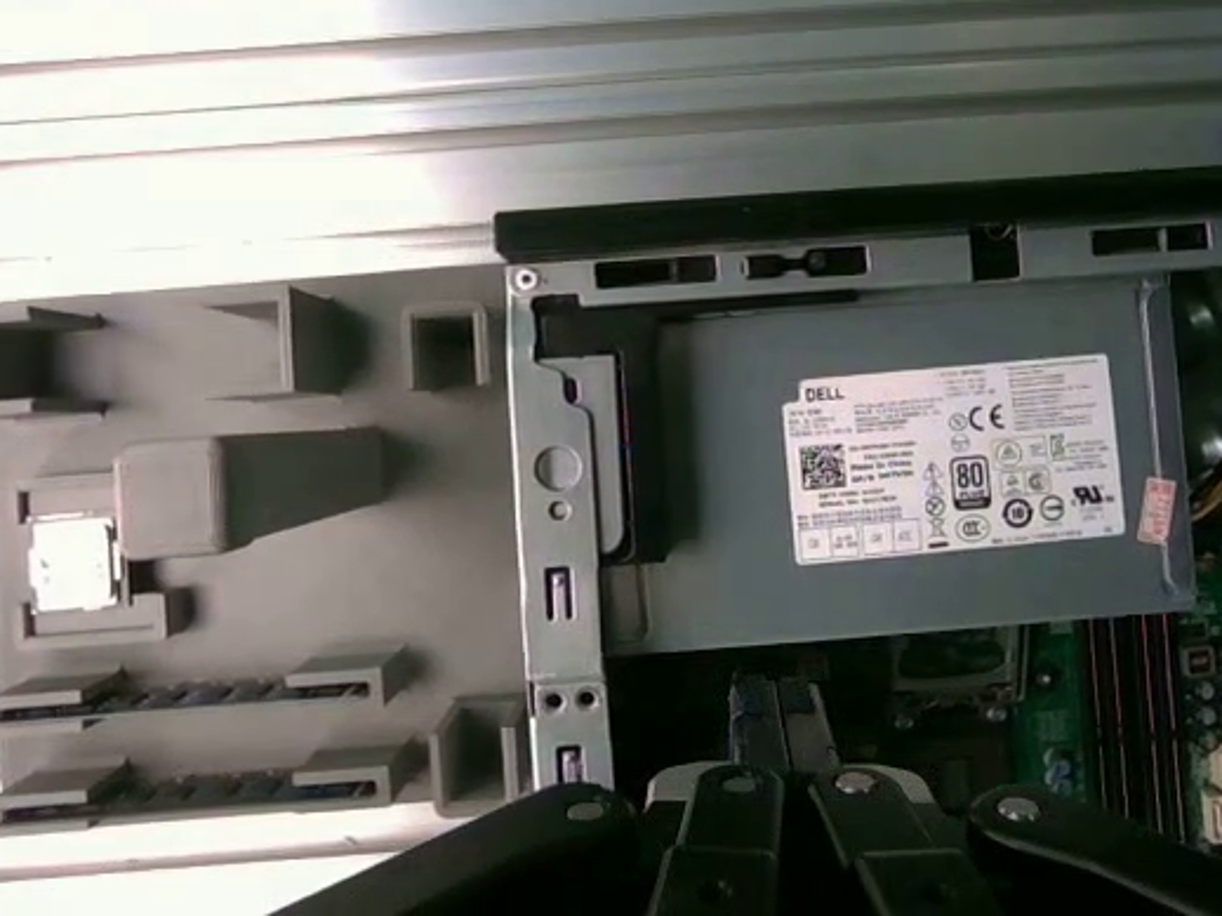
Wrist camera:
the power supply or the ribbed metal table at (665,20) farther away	the ribbed metal table
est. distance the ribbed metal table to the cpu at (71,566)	314 mm
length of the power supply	153 mm
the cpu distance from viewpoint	350 mm
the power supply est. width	86 mm
